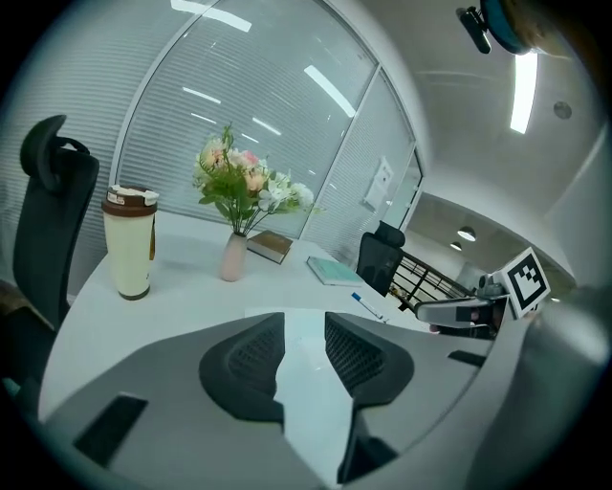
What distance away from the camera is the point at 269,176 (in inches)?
10.30

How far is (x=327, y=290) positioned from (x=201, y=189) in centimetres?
50.0

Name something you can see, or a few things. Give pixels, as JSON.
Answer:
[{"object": "board", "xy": [309, 377]}]

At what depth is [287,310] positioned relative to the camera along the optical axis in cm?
28.8

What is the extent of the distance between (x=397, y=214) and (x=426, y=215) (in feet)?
12.244

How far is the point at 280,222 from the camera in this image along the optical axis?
919 mm

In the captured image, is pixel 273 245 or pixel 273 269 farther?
pixel 273 245

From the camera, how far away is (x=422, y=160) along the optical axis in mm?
1707

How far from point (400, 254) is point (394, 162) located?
1.015 m

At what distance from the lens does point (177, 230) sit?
0.440 meters

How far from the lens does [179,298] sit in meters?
0.231

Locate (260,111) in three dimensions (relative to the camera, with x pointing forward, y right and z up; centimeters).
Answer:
(54.6, -21.7, 63.7)

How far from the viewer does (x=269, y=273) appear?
1.564ft

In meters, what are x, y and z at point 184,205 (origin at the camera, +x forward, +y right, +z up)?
(0.559, -0.575, 0.176)

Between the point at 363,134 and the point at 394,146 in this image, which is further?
the point at 394,146

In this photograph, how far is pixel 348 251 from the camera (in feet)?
5.056

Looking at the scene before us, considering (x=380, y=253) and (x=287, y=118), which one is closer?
(x=287, y=118)

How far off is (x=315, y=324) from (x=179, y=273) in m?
0.343
